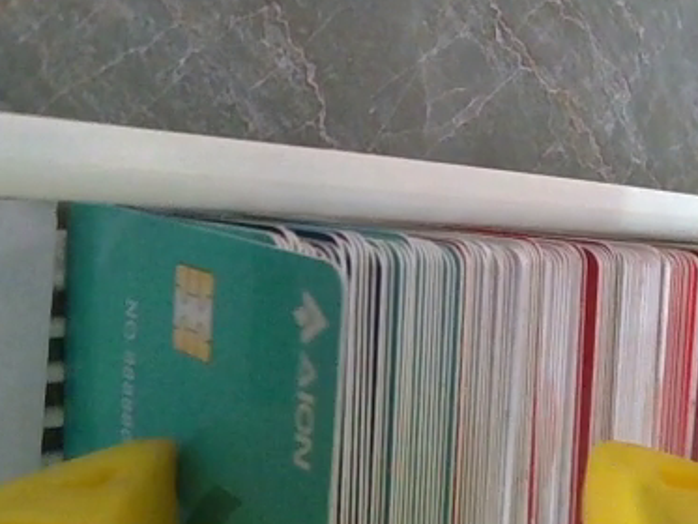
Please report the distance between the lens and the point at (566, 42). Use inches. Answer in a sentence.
The distance between the lens and the point at (566, 42) is 7 in.
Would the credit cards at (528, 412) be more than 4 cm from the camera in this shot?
yes
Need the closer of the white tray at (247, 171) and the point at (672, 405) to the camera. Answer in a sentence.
Of the point at (672, 405) and the white tray at (247, 171), the one nearer the lens is the white tray at (247, 171).
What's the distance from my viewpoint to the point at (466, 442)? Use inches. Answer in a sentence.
From the lens, the point at (466, 442) is about 4 in away.
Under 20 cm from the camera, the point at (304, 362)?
yes
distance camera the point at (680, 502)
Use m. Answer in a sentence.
The point at (680, 502) has a depth from the camera of 0.07 m.
